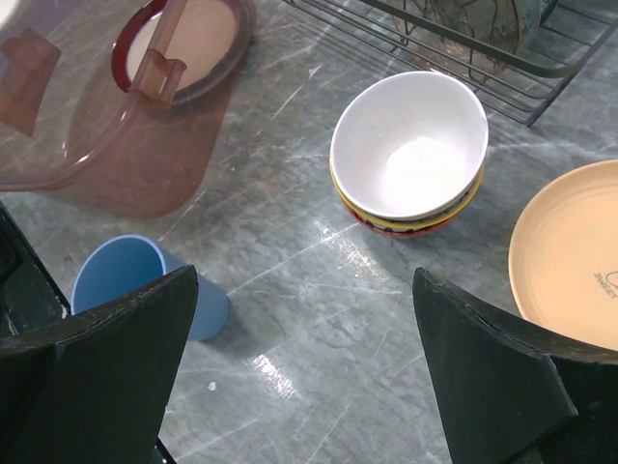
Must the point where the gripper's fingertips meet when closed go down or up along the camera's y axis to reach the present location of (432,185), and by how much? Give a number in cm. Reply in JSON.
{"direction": "up", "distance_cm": 5.6}

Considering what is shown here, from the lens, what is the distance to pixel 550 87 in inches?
15.14

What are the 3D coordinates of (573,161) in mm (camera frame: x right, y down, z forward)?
(246, -65, 359)

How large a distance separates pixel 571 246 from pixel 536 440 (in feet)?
1.045

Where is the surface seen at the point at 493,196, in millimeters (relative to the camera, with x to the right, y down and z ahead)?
(173, -32, 368)

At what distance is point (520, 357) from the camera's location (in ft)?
0.231

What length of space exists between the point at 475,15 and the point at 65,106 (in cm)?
58.3

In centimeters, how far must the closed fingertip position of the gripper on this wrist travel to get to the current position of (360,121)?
20.3

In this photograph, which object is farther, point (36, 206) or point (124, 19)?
point (124, 19)

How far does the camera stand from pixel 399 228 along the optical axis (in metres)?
0.295

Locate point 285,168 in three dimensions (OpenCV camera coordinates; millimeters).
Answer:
(-36, -71, 442)

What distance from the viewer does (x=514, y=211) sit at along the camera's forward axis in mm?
358

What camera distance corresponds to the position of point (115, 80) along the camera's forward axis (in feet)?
1.710

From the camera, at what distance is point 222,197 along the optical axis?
45.1 centimetres

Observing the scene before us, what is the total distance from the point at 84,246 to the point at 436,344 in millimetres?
494

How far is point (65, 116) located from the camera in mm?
577

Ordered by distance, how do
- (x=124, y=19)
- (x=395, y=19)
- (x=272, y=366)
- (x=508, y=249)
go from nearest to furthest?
1. (x=508, y=249)
2. (x=272, y=366)
3. (x=395, y=19)
4. (x=124, y=19)

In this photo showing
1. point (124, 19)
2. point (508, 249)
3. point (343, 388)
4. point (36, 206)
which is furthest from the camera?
point (124, 19)

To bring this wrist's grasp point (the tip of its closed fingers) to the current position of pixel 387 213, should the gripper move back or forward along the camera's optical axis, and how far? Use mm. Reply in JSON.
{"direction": "forward", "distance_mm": 128}

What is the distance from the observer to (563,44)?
399 millimetres

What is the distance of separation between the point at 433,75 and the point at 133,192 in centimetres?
32.9

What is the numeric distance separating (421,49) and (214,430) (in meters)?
0.465

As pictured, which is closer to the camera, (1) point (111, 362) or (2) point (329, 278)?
(1) point (111, 362)

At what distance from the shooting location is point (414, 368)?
335 millimetres

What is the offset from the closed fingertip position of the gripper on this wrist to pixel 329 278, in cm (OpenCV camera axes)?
(1.9, 3.1, 23.4)

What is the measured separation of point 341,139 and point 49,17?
21.07 inches

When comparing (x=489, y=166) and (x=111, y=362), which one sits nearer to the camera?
(x=111, y=362)
